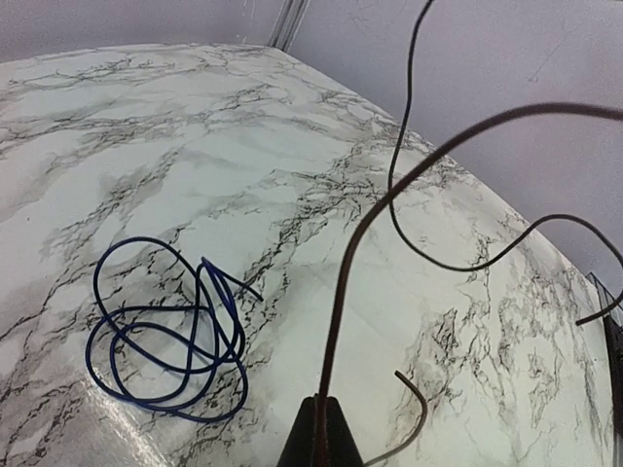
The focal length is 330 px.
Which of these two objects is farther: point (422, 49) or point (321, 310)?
point (422, 49)

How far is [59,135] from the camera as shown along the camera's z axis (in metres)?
0.179

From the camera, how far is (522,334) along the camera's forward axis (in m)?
0.220

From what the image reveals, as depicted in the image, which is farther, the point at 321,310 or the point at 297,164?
the point at 297,164

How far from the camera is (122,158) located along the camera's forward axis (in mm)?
190

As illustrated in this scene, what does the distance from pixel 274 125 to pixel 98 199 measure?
0.605ft

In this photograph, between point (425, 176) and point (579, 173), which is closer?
point (425, 176)

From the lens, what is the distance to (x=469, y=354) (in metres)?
0.184

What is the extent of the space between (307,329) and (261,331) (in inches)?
0.92

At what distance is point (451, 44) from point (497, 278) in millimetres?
385

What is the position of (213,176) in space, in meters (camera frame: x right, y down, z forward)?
(-0.070, -0.043, 0.212)

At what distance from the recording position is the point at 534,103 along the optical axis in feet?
1.278

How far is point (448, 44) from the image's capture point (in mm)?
430

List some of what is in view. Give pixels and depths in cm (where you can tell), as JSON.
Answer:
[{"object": "dark wire", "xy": [336, 321]}, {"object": "blue coil", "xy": [207, 292], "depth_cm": 14.9}]

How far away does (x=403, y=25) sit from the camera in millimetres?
457

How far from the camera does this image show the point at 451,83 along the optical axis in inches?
17.84

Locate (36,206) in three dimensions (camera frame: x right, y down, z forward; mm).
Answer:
(-156, -18, 136)

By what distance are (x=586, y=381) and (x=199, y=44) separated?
0.644m
